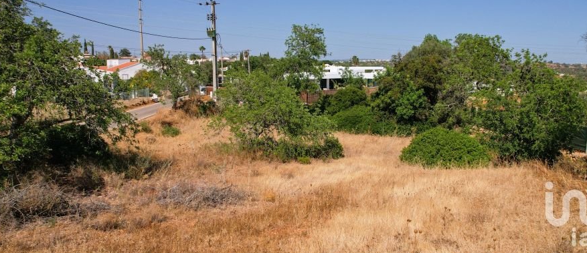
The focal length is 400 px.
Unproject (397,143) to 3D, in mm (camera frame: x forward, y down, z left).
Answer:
(22557, 944, -5902)

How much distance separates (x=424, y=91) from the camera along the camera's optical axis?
27029 mm

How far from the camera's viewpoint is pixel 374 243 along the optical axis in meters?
6.27

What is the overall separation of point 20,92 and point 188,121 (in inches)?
695

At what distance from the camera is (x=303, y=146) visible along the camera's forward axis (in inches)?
692

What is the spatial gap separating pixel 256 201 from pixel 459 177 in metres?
5.86

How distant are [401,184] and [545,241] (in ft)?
15.9

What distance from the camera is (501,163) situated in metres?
14.7

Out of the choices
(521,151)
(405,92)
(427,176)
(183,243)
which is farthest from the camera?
(405,92)

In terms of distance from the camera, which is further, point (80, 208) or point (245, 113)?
point (245, 113)

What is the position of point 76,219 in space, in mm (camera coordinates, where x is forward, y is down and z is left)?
(8053, 1843, 4296)

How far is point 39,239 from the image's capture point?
6846 mm

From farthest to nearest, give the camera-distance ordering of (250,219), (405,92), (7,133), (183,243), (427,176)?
(405,92)
(427,176)
(7,133)
(250,219)
(183,243)

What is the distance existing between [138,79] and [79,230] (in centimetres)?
4118

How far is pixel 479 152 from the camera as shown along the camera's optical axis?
14.8 m

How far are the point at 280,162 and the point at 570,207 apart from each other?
10156 mm

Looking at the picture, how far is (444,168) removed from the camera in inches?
563

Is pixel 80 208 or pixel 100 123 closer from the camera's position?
pixel 80 208

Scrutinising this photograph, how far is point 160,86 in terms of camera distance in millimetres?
28912

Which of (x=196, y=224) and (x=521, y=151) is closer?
(x=196, y=224)

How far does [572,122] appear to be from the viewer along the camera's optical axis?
45.8 feet

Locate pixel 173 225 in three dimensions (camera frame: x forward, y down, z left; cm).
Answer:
(787, 193, 233)

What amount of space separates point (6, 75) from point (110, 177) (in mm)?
3616
